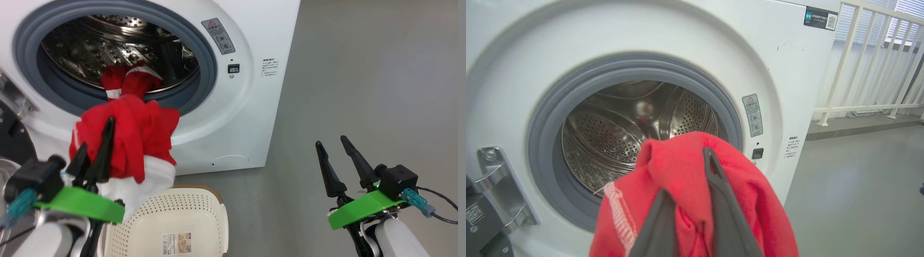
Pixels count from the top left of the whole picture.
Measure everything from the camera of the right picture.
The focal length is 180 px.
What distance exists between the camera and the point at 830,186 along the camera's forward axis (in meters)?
0.859

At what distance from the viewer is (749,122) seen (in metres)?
0.296

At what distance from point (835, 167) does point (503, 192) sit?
52.69 inches

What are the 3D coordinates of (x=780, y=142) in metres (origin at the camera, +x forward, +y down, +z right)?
(0.314, 0.035, 0.157)

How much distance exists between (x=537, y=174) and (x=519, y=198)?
0.048m

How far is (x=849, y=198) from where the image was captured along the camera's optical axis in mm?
784

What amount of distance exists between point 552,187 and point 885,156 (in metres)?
1.660

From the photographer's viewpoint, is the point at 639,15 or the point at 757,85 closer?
the point at 639,15

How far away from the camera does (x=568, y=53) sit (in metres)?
0.187

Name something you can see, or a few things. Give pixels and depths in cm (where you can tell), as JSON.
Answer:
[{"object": "steel drum", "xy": [608, 139], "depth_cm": 54.7}, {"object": "clothes", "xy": [748, 200]}]

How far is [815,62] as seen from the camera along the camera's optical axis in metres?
0.268

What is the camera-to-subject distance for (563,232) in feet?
0.900

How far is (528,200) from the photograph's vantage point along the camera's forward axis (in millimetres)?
237

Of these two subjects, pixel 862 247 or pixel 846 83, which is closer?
pixel 862 247

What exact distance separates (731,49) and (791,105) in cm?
14.2

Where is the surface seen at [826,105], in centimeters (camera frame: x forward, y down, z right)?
(132.4, -14.5, 102.3)

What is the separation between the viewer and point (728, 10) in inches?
8.04

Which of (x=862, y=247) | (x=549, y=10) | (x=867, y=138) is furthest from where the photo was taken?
(x=867, y=138)
